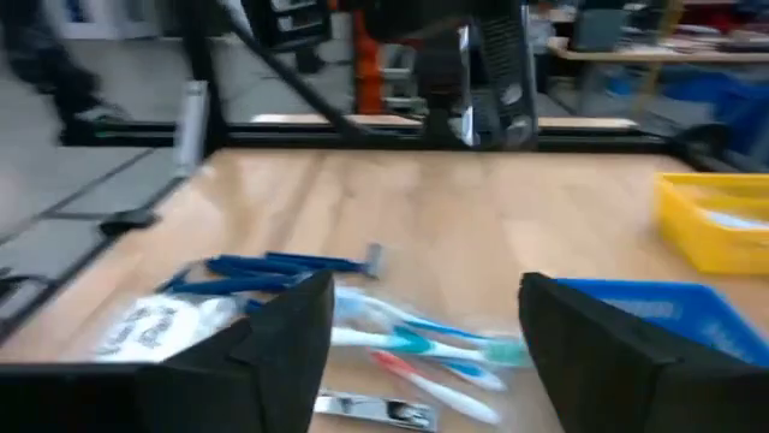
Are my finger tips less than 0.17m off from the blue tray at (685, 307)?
nope

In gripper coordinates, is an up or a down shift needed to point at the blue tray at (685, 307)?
down

